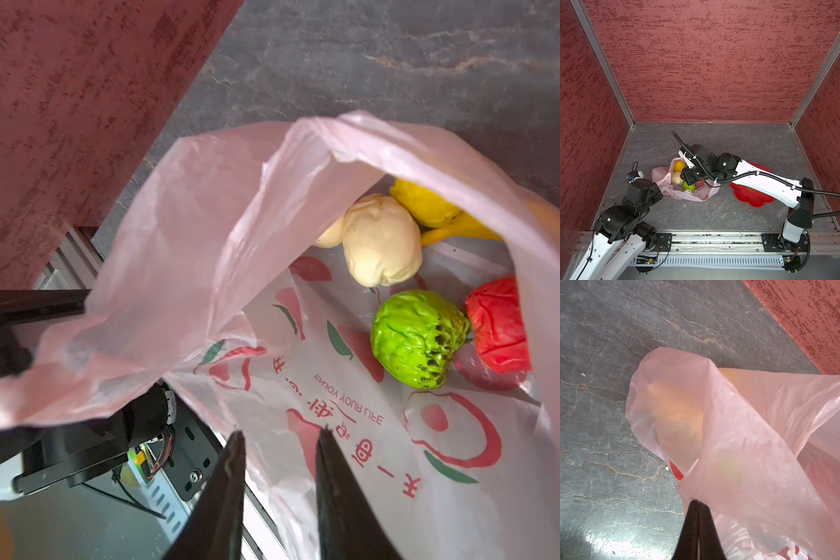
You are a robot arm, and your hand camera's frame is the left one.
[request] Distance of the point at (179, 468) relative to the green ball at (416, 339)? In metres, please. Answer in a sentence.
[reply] The Euclidean distance from the green ball at (416, 339) to the point at (179, 468) measures 0.295 metres.
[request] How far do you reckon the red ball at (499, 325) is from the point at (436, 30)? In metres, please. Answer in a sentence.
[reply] From the red ball at (499, 325) to the point at (436, 30) it is 0.287 metres.
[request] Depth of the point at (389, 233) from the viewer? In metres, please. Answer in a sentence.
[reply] The depth at the point at (389, 233) is 0.254 metres.
